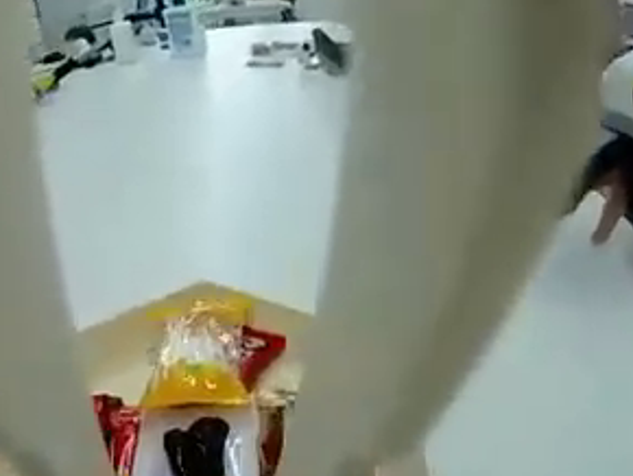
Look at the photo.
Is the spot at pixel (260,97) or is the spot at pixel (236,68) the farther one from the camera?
The spot at pixel (236,68)
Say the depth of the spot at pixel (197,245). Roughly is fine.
13 inches
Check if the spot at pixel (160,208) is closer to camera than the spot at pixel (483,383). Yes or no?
No
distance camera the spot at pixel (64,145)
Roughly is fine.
22 inches
